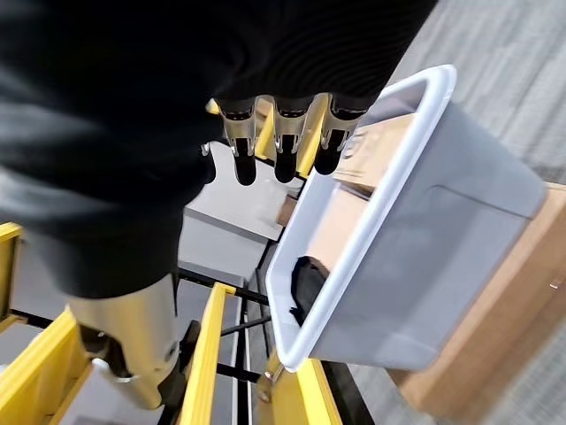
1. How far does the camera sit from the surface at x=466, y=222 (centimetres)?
Approx. 38.4 centimetres
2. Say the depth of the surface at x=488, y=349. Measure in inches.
Approx. 17.2 inches
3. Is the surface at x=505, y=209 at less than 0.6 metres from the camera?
Yes
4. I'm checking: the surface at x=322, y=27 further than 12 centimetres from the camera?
No
